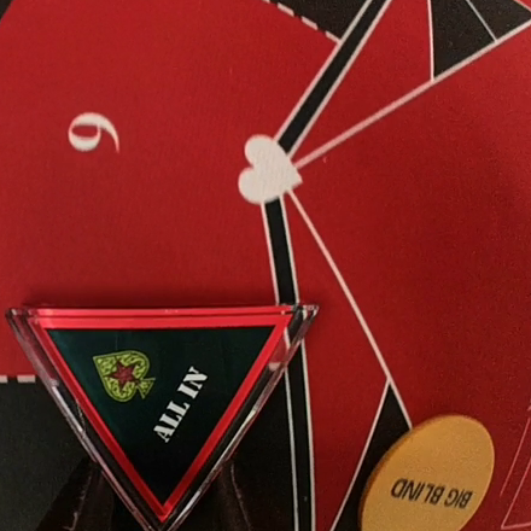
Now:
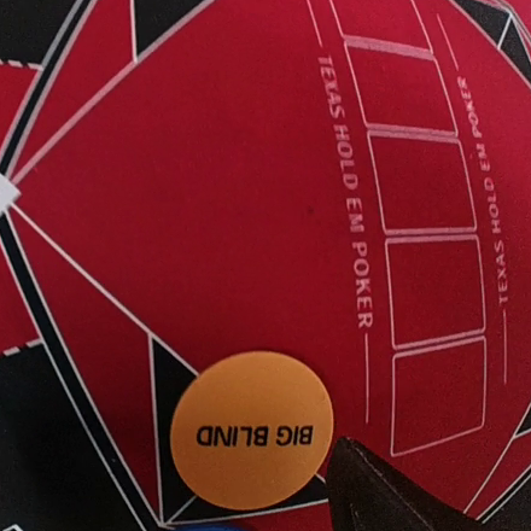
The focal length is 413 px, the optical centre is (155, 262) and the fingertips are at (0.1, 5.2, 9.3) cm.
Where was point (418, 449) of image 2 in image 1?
[520, 526]
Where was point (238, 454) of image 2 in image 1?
[413, 509]
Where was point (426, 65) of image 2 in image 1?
out of view
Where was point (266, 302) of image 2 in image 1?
[481, 371]
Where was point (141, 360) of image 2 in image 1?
[372, 401]
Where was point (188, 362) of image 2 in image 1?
[409, 414]
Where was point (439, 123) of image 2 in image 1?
out of view
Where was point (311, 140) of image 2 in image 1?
out of view
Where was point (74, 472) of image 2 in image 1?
[259, 504]
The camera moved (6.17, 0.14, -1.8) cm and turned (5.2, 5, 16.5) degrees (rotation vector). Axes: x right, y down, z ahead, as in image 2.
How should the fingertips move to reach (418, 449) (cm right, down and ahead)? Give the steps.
Match in image 1: (520, 526)
Lens distortion: too large to triangulate
Estimated depth ≈ 11.2 cm
Right of the camera ≈ 9.0 cm
Down from the camera ≈ 6.4 cm
Offset = (right, down, depth) - fingertips = (9.0, 6.4, 11.2) - (0.1, 5.2, 9.3) = (8.9, 1.2, 1.9) cm
Would closing now pinch that exact spot? no
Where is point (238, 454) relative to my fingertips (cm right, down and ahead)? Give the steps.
Match in image 1: (413, 509)
Lens distortion: too large to triangulate
Estimated depth ≈ 10.8 cm
Right of the camera ≈ 2.4 cm
Down from the camera ≈ 5.5 cm
Offset = (right, down, depth) - fingertips = (2.4, 5.5, 10.8) - (0.1, 5.2, 9.3) = (2.3, 0.3, 1.5) cm
Would closing now pinch that exact spot? maybe
